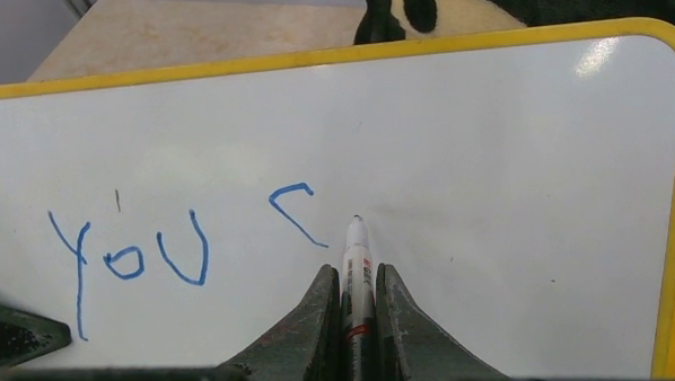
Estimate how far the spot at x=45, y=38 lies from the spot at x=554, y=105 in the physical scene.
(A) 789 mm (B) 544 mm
A
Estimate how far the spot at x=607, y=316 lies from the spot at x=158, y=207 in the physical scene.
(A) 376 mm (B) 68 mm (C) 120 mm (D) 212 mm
D
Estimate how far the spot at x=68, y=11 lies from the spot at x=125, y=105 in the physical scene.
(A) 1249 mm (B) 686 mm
B
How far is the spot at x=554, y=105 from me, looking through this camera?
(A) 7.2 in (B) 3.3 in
A
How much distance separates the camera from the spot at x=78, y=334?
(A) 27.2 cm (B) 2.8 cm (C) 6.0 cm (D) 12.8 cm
A
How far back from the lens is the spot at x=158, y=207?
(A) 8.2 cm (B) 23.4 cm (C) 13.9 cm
B
